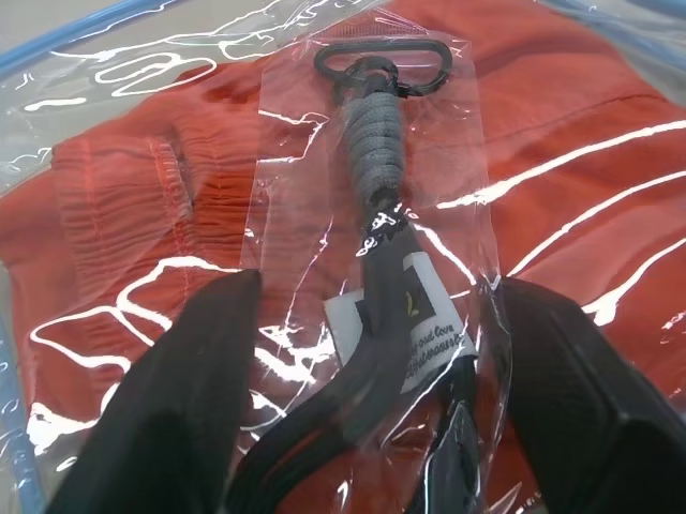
> Guess how far pixel column 661, row 47 is from the lens. Use inches. Tell me briefly.
Pixel column 661, row 47 sits 5 inches from the camera.
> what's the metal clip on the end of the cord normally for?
It's normally used to attach the cord to something like keys or a bag.
> Taking 10 inches as the threshold, is pixel column 476, row 129 beyond it from the camera? Write 1 for yes and 0 for no.
0
> Guess how far the black lanyard clip located at column 376, row 66 is from the lens. Use inches. Use a full sentence.
The black lanyard clip located at column 376, row 66 is at a depth of 5 inches.
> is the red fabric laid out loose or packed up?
packed in clear plastic
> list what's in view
A black and grey cord with a black clip and a printed label in a clear packet, red-orange fabric in clear plastic with blue edging, and two dark gripper fingers.
